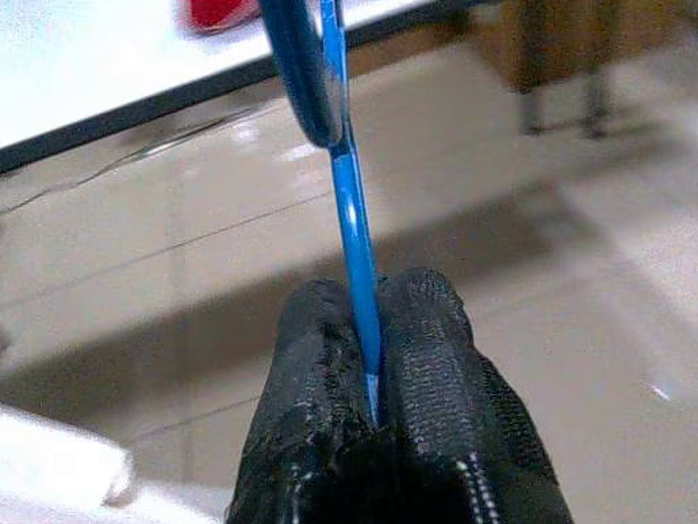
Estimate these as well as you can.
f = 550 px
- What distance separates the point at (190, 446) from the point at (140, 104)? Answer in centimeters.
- around 66.1 cm
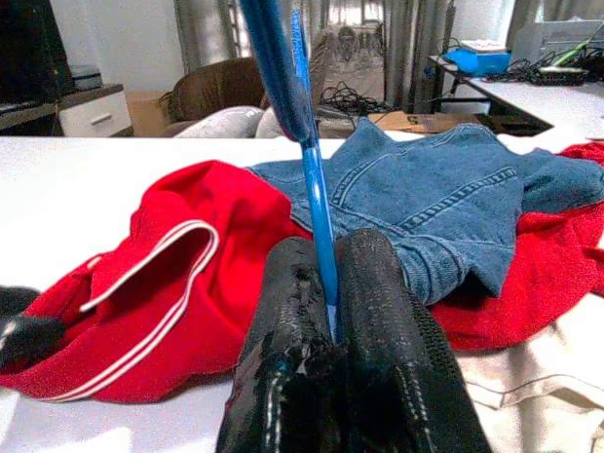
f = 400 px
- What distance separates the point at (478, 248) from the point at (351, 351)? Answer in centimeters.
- around 18.3 cm
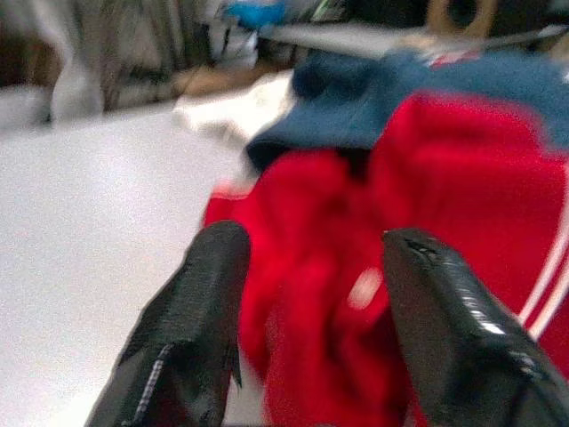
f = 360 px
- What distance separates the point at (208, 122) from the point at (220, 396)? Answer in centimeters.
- around 52.3 cm
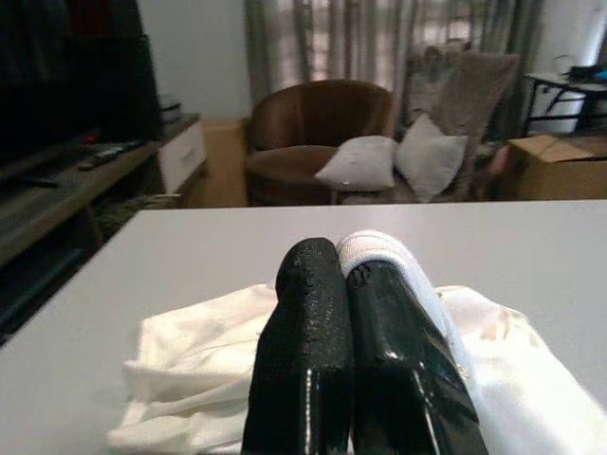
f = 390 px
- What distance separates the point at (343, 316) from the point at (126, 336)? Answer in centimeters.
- around 39.9 cm
